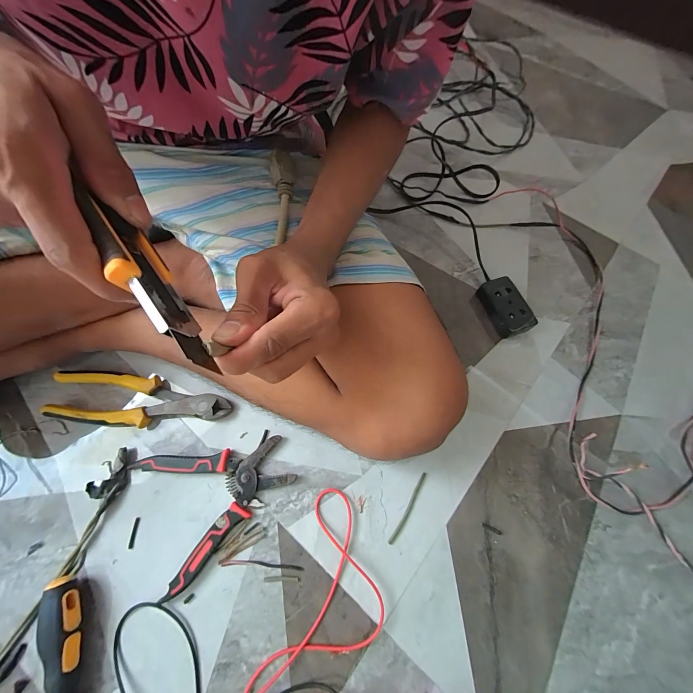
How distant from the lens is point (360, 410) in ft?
0.822

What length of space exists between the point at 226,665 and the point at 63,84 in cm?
42.8

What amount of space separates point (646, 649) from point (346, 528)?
302mm

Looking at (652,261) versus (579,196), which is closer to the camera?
(652,261)

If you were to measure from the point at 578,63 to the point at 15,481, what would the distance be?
1.168m

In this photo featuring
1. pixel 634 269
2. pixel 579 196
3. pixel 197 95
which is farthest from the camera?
pixel 579 196

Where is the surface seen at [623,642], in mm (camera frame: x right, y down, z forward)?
(262, 281, 280)

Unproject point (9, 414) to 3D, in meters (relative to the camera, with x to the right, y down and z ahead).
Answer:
(-0.387, 0.078, 0.341)

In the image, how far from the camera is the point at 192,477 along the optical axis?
0.324m

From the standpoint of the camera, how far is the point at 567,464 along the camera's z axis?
334 millimetres

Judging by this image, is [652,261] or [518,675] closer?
[518,675]

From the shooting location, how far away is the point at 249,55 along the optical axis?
0.198m

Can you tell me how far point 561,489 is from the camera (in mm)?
327

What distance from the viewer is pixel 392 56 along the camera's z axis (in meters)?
0.245

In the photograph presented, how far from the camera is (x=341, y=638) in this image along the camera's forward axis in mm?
276

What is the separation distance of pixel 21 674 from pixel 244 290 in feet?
1.301

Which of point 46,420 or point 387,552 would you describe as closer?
point 387,552

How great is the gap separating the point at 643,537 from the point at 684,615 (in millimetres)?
69

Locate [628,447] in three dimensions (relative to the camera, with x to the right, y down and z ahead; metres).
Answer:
(0.332, 0.119, 0.349)

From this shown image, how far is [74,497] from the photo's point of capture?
31.0 centimetres

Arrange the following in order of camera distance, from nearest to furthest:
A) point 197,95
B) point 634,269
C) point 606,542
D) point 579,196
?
1. point 197,95
2. point 606,542
3. point 634,269
4. point 579,196

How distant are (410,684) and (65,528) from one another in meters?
0.364

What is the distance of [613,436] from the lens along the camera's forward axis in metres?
0.351
